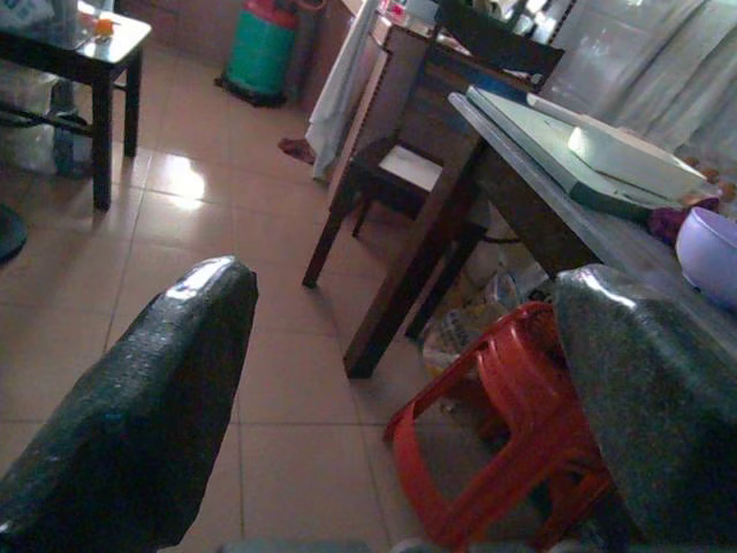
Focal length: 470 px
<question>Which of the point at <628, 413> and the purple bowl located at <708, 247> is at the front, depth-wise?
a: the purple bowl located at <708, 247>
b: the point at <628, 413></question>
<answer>b</answer>
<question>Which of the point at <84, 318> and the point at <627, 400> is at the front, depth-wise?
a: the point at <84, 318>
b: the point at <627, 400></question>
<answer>b</answer>
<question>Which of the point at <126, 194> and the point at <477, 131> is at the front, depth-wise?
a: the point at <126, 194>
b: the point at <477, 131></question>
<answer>b</answer>
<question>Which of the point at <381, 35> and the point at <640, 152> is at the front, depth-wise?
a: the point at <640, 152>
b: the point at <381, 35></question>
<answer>a</answer>
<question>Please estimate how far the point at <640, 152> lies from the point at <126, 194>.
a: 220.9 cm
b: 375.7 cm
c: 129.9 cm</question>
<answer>c</answer>
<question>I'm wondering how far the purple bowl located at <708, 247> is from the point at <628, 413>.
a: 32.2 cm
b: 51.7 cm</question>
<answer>b</answer>
